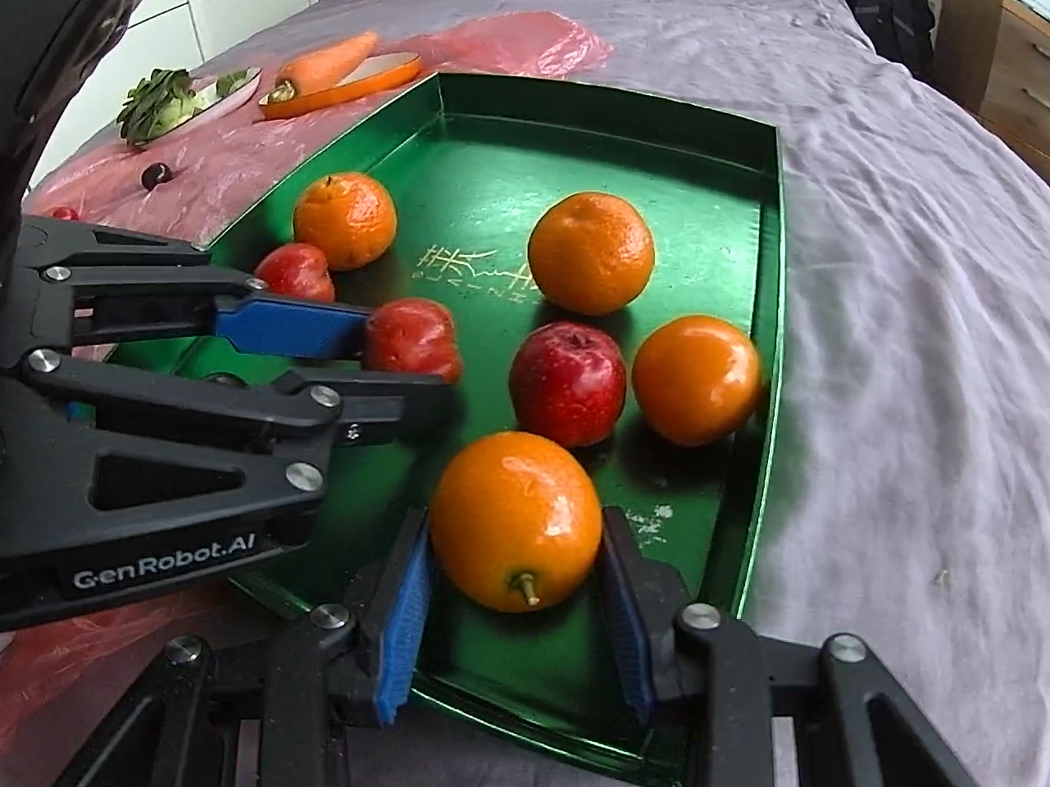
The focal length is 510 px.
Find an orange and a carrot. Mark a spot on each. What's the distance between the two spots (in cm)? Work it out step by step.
Orange: at (516, 520), depth ≈ 9.7 cm
Carrot: at (328, 61), depth ≈ 40.1 cm
Difference in the image plane ≈ 39.8 cm
Depth difference = 40.1 - 9.7 = 30.4 cm
Straight-line distance = sqrt(difference in the image plane^2 + depth difference^2) = sqrt(39.8^2 + 30.4^2) = 50.1 cm
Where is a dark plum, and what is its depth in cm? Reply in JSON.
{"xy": [156, 175], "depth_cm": 32.4}
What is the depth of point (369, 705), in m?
0.06
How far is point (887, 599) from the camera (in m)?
0.10
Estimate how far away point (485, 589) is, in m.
0.10
